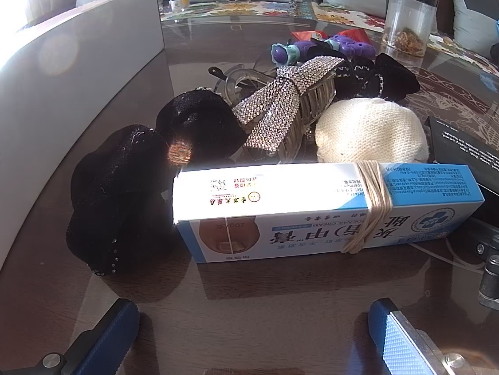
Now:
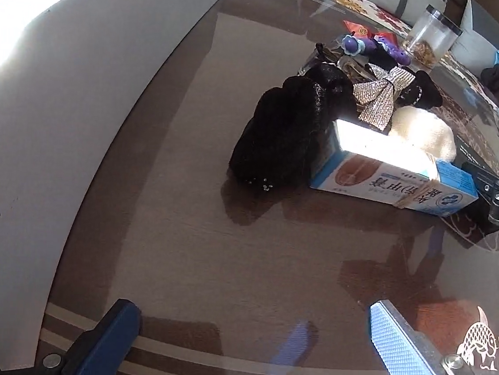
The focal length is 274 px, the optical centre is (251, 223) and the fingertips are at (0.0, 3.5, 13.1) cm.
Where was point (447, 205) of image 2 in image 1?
[434, 227]
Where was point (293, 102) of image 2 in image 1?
[100, 163]
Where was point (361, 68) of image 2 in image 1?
[267, 77]
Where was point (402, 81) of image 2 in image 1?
[311, 71]
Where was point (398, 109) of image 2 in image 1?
[329, 107]
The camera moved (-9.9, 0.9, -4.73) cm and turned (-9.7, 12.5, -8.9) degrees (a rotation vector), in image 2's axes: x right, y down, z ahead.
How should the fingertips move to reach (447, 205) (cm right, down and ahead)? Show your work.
In image 1: (434, 227)
Lens distortion: too large to triangulate
Estimated depth ≈ 18.0 cm
Right of the camera ≈ 15.9 cm
Down from the camera ≈ -1.5 cm
From the fingertips = (right, down, depth) − fingertips = (15.9, -1.5, 18.0) − (0.0, 3.5, 13.1) = (15.9, -5.0, 4.9) cm
Between the fingers? no
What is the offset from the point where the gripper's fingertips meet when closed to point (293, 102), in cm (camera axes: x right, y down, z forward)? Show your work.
In image 1: (100, 163)
Lens distortion: too large to triangulate
Estimated depth ≈ 12.5 cm
Right of the camera ≈ 2.1 cm
Down from the camera ≈ -6.0 cm
From the fingertips = (right, down, depth) − fingertips = (2.1, -6.0, 12.5) − (0.0, 3.5, 13.1) = (2.1, -9.5, -0.6) cm
Between the fingers? no
